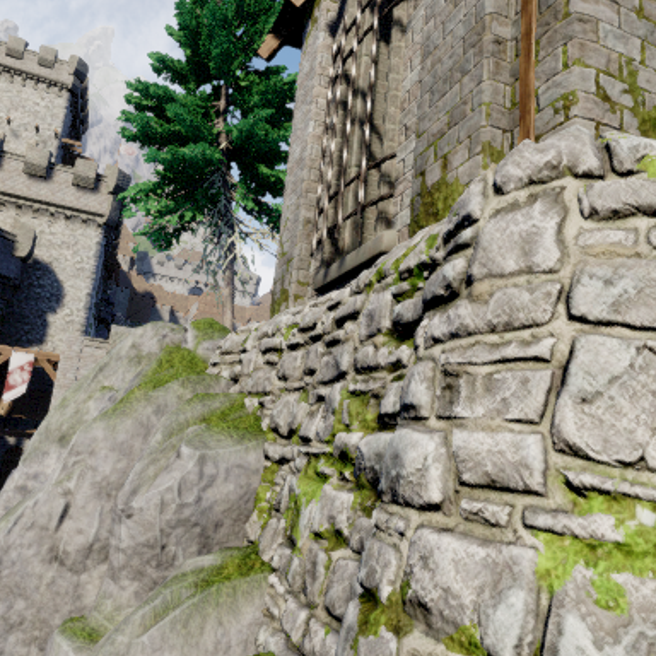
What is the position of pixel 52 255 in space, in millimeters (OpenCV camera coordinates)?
(-18227, -4781, 34950)

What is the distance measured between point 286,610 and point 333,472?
96cm

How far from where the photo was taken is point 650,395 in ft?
6.37

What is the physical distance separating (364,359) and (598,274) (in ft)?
6.44

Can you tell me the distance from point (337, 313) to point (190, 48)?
12.2 metres

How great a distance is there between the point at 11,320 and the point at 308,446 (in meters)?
35.0

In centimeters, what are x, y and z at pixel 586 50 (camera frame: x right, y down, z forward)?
(161, -175, 353)

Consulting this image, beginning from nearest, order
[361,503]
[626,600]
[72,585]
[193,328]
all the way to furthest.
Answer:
1. [626,600]
2. [361,503]
3. [72,585]
4. [193,328]

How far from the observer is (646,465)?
184 centimetres

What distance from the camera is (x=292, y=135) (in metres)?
8.60

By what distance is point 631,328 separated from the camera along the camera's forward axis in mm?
2092

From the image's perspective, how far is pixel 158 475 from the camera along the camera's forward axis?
17.2ft

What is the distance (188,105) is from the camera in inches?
550

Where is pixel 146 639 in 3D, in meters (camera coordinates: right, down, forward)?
(-1.32, 2.24, 3.87)

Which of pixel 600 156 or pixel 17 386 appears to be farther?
pixel 17 386

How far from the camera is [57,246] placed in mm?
35180

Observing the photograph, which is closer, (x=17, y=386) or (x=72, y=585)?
(x=72, y=585)

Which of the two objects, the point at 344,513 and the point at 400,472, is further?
the point at 344,513

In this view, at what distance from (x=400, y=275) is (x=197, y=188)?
1144 cm

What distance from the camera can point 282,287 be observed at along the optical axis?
7696mm

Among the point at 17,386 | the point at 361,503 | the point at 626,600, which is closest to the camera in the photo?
the point at 626,600

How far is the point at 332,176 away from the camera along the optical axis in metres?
6.90

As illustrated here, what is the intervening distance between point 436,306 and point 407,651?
5.24 feet
